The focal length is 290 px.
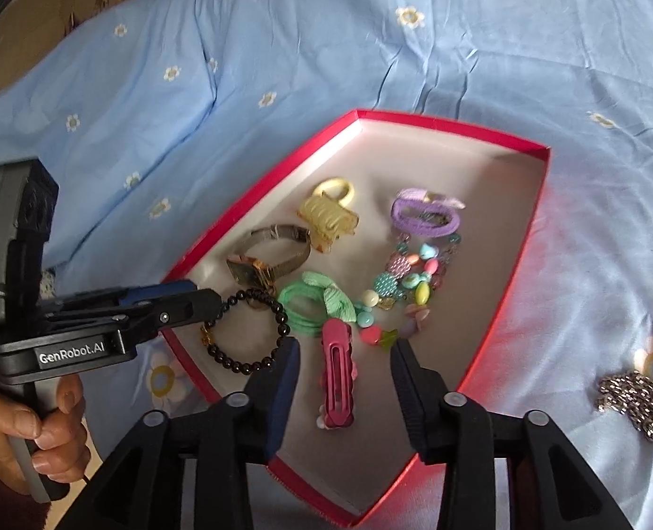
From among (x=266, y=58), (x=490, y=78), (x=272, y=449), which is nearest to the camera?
(x=272, y=449)

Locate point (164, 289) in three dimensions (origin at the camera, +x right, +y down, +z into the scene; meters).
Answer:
(-0.115, 0.017, 0.183)

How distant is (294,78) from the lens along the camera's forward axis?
491 millimetres

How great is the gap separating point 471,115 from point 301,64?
1.222ft

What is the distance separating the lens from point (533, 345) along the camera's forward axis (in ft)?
0.39

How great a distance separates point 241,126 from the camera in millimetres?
490

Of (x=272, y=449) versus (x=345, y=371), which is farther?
(x=345, y=371)

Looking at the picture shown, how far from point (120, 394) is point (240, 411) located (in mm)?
210

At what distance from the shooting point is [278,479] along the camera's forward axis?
0.10 metres

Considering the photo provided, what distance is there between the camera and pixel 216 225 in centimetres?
22.9

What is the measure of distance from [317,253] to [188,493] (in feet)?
0.61

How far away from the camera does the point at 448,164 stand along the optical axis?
0.754 feet

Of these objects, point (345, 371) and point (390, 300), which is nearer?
point (345, 371)

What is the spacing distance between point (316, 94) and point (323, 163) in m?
0.27

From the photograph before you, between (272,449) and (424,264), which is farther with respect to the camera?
(424,264)

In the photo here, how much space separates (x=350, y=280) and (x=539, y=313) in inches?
4.66

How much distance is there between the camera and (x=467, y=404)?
0.07m

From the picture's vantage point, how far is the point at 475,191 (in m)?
0.20

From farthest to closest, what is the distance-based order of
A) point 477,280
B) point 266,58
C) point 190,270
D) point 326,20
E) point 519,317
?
point 266,58 → point 326,20 → point 190,270 → point 477,280 → point 519,317

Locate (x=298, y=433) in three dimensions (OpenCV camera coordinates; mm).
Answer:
(-16, 87, 132)

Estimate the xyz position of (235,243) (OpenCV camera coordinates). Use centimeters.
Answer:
(-7.9, -1.9, 24.3)

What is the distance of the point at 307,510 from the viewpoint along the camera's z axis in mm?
100

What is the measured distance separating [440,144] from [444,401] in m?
0.25
